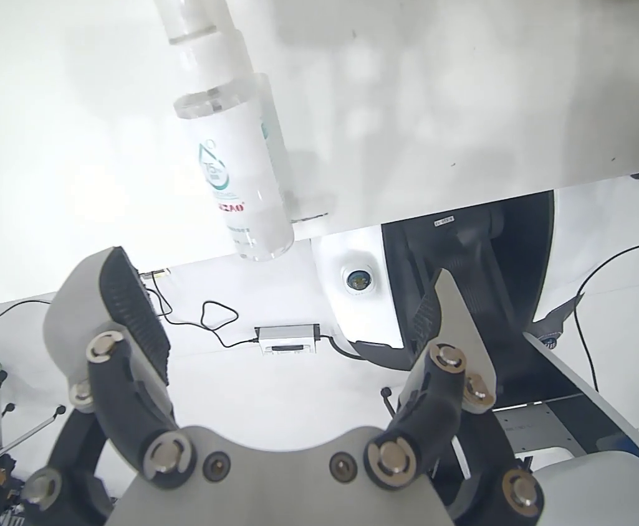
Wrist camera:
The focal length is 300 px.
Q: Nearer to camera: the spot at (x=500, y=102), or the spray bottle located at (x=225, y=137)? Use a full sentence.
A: Of the spot at (x=500, y=102) and the spray bottle located at (x=225, y=137), the shallower in depth is the spray bottle located at (x=225, y=137).
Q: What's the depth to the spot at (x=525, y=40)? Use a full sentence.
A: The estimated depth of the spot at (x=525, y=40) from the camera is 14.3 centimeters.
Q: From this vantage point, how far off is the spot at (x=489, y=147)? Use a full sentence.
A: Along the camera's viewing axis, the spot at (x=489, y=147) is 18.1 centimeters out.
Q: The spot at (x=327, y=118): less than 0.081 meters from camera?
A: no
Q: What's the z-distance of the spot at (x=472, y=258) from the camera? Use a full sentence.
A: The camera sees the spot at (x=472, y=258) at a depth of 68.1 centimeters.
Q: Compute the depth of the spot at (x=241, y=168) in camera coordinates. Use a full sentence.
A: The estimated depth of the spot at (x=241, y=168) from the camera is 13.9 centimeters.
